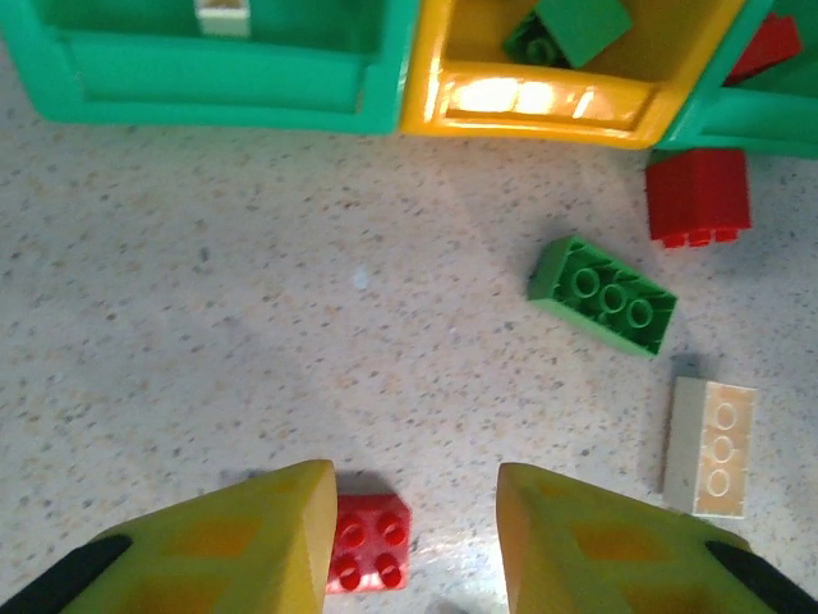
Would you disagree or agree with calling it a mistake to say the green brick near (x=583, y=26) is right of the gripper from the camera's view?
disagree
For someone behind the camera facing the same way, is the green lego near (x=578, y=284) on their left-hand side?
no
Panning which way, right or left, would be a mistake if you want the red lego near (x=697, y=188) centred in the shot?
left
Coming at the green brick near (x=583, y=26) from the side nearest the gripper: is that from the right or left in the image?
left
